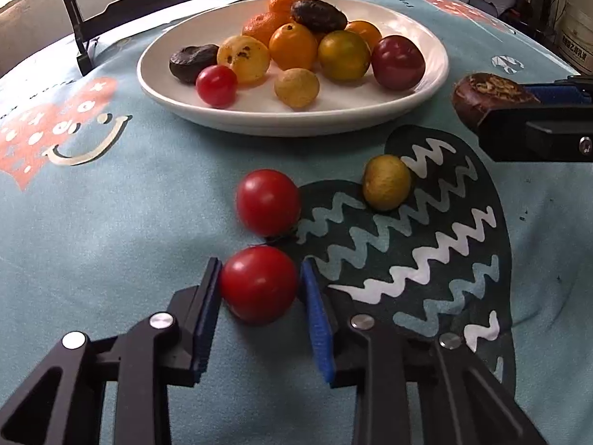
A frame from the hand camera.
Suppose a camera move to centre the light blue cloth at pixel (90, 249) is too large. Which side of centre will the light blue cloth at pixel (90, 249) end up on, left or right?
right

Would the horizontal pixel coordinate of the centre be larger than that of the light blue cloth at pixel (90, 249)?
yes

